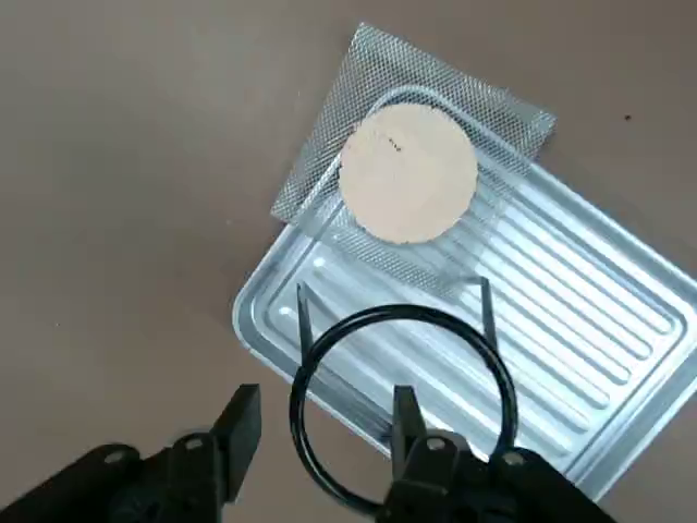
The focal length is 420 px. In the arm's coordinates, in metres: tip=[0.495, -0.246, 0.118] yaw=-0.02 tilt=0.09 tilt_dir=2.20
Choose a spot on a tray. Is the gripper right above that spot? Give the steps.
Tray: pixel (594, 311)
Going straight down, the gripper lands at: (351, 335)
Offset right in the image ≈ 0.153 m
Offset up in the image ≈ 0.017 m
Image right, in the arm's axes = (cos(yaw), sin(yaw)) = (cos(-0.02), sin(-0.02)) = (1.000, -0.020)
Image up, in the arm's axes = (-sin(yaw), cos(yaw)) = (0.020, 1.000)
Move = offset right × image right + offset up × image up = 0.153 × (1.000, -0.020) + 0.017 × (0.020, 1.000) = (0.153, 0.014) m
New position = tip + move = (0.495, -0.246) + (0.153, 0.014) = (0.648, -0.232) m
Length of the move = √(0.153² + 0.014²) = 0.154 m
Lined up (within 0.02 m)? 0.154 ≥ 0.02, so no
